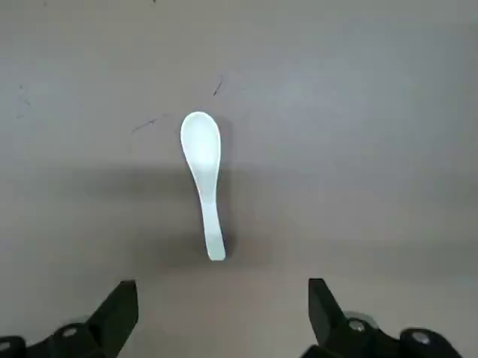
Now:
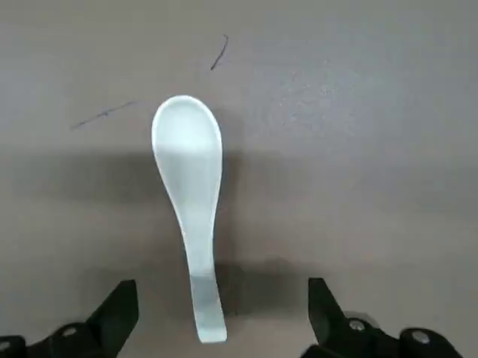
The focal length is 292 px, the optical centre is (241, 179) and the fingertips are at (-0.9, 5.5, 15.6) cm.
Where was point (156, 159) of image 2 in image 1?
[187, 159]
